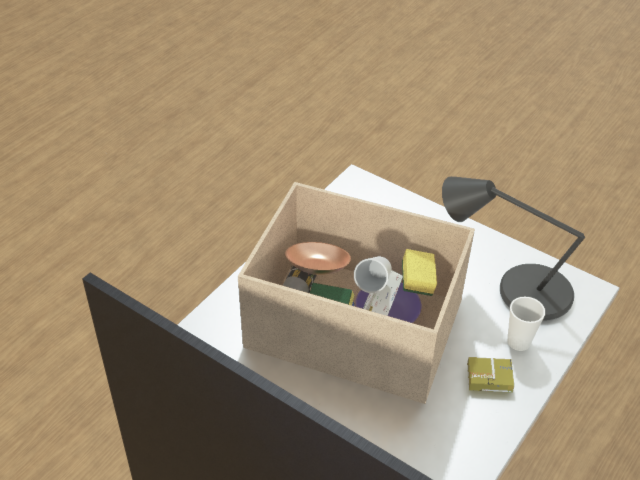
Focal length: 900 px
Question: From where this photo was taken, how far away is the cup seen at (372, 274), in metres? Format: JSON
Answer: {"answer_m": 1.85}

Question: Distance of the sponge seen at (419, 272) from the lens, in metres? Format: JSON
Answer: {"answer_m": 1.84}

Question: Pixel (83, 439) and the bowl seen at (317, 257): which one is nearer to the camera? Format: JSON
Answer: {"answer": "bowl seen at (317, 257)"}

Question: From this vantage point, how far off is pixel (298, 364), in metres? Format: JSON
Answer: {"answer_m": 1.86}

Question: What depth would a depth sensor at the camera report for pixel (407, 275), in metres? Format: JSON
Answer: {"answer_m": 1.82}

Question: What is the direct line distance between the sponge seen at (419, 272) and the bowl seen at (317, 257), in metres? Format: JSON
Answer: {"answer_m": 0.23}

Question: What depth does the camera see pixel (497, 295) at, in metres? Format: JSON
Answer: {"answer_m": 2.01}

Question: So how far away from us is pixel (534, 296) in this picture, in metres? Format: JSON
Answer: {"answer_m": 1.98}

